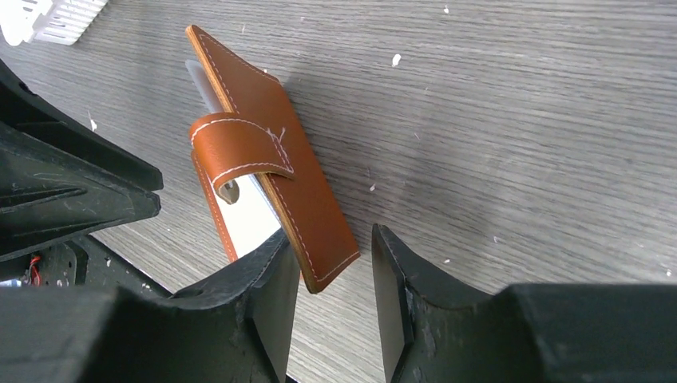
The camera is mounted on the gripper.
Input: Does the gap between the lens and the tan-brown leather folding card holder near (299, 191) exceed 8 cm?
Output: yes
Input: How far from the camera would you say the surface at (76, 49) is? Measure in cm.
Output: The depth is 30.3 cm.
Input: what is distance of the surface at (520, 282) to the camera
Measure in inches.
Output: Estimated at 5.6 in.
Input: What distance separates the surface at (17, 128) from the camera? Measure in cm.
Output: Its depth is about 17.5 cm.
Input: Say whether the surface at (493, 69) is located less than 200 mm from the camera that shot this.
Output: yes
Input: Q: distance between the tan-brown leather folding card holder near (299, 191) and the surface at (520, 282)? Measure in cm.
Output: Somewhere around 10.0 cm.
